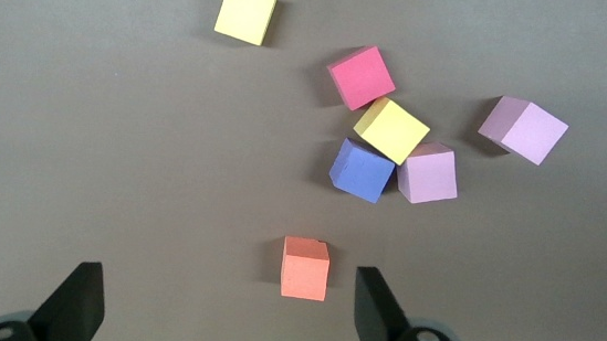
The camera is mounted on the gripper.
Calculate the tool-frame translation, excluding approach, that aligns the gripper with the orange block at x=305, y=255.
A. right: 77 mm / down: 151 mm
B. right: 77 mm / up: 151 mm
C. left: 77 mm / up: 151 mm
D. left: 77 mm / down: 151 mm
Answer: A.
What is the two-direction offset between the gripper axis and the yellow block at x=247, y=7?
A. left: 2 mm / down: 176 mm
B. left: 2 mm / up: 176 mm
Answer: B.
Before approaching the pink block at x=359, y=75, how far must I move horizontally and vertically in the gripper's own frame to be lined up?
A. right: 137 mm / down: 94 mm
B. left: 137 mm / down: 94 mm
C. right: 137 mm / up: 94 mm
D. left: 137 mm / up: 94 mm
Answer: C.
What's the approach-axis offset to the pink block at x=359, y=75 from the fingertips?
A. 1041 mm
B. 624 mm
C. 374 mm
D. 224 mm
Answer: C.
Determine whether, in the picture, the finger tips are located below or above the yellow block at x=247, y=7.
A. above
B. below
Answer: B.
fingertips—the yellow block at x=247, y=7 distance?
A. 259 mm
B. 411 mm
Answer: B.
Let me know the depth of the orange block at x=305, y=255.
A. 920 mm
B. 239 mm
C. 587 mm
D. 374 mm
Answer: C.
